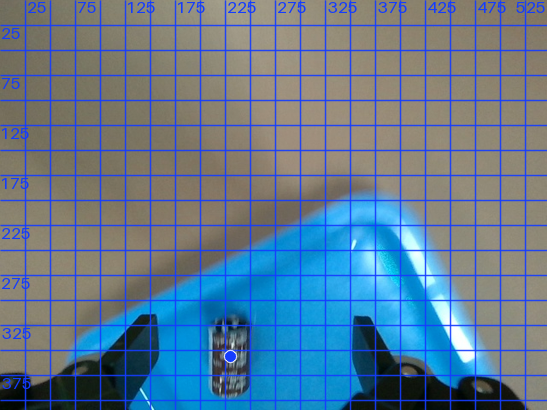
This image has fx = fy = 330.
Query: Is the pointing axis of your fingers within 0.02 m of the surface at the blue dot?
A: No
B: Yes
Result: A: No
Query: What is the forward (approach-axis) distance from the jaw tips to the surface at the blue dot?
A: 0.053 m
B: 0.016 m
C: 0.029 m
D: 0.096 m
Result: A: 0.053 m
